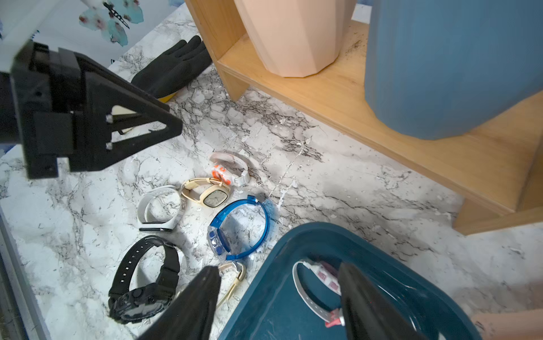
[request] If a divider is placed between the black watch at (134, 305) and the blue watch at (217, 241), on which side of it in the image does the black watch at (134, 305) end up, left or right?
[reply] left
[request] If the blue watch at (217, 241) were shoved sideways into the black watch at (134, 305), which side of the blue watch at (217, 241) would take the hit, right or left, as the camera sees it?
[reply] left
[request] If a level laser beam moves downward across the image from its top, which of the tan watch at (215, 194) or the black watch at (134, 305) does it cross first?
[reply] the tan watch
